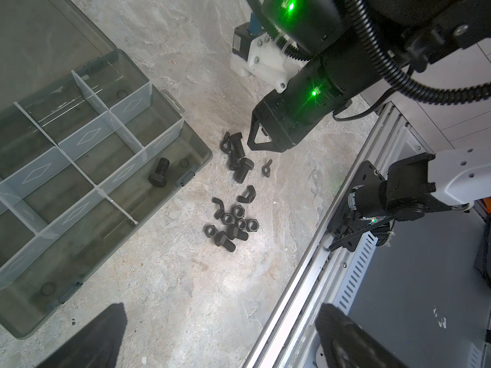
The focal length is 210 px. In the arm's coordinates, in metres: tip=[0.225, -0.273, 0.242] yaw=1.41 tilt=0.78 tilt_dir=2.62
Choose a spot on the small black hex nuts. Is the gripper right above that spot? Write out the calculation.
Small black hex nuts: pixel (238, 211)
Where the gripper would land: (172, 267)
Error right in the picture ≈ 0.107 m
Error up in the picture ≈ 0.084 m
Picture right, in the arm's axes = (cos(yaw), sin(yaw)) = (cos(1.41), sin(1.41)) = (0.160, 0.987)
Picture up, in the arm's axes = (-sin(yaw), cos(yaw)) = (-0.987, 0.160)
Move = error right · picture right + error up · picture up = 0.107 · (0.160, 0.987) + 0.084 · (-0.987, 0.160) = (-0.066, 0.119) m
Goal = tip + move = (0.225, -0.273) + (-0.066, 0.119) = (0.159, -0.154) m
Distance to move = √((-0.066)² + 0.119²) = 0.136 m
Lined up (within 0.02 m)? 0.136 ≥ 0.02, so no
